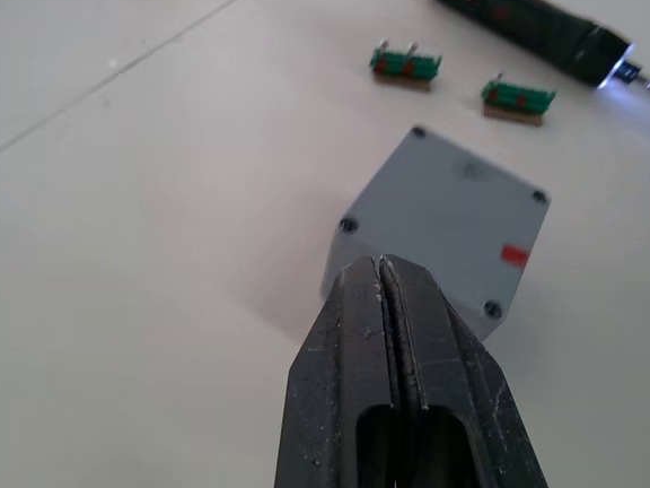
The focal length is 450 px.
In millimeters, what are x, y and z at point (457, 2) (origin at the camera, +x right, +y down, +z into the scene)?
(109, -198, 353)

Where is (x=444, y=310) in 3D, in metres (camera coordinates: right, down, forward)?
(0.019, 0.011, 0.071)

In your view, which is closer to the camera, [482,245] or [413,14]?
[482,245]

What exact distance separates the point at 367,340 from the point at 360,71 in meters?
0.283

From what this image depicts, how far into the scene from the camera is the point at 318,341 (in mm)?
70

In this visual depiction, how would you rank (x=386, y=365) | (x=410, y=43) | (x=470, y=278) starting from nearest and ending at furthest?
(x=386, y=365), (x=470, y=278), (x=410, y=43)

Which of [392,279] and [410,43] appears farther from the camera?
[410,43]

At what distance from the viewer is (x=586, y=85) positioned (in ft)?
1.120

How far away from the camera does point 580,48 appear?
312 mm

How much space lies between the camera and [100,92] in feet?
0.894

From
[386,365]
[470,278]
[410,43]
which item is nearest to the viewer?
[386,365]

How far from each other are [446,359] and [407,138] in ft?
0.511

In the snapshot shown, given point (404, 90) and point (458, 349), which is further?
point (404, 90)

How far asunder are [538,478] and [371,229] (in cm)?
12.5

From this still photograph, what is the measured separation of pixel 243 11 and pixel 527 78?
8.87 inches

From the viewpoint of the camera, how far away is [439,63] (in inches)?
12.02

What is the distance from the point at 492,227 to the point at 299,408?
145mm

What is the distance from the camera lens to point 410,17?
1.173 feet

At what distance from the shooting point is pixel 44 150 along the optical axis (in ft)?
0.802

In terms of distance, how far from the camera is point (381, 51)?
30.0 centimetres

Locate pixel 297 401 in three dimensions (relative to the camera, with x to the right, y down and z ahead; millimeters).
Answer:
(-4, 21, 61)

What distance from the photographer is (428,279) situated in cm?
7.8

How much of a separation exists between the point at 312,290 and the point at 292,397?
157 millimetres
